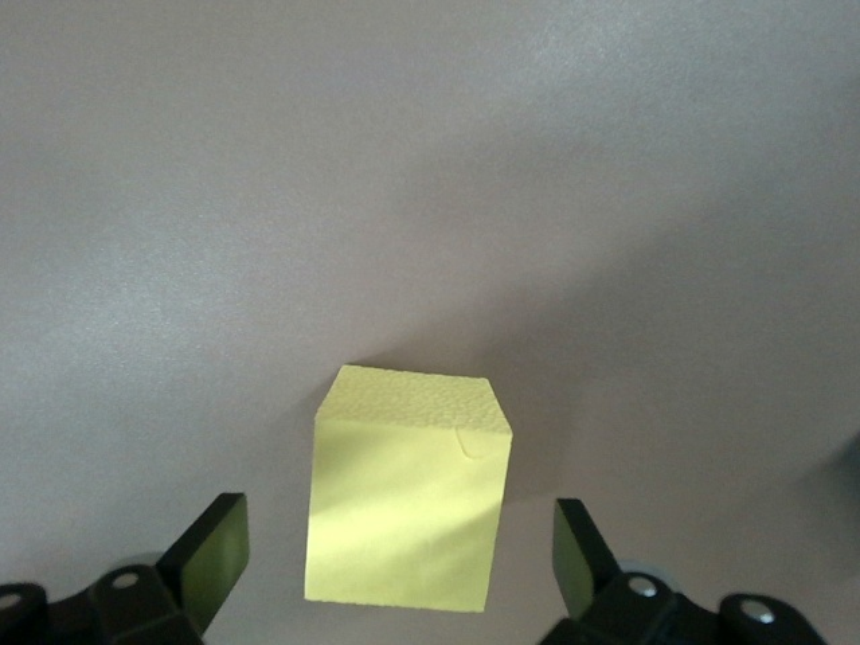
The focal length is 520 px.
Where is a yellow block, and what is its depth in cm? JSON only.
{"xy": [410, 446], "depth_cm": 15.7}
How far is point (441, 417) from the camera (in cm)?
16.6
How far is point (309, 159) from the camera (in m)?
0.195
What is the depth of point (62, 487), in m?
0.219
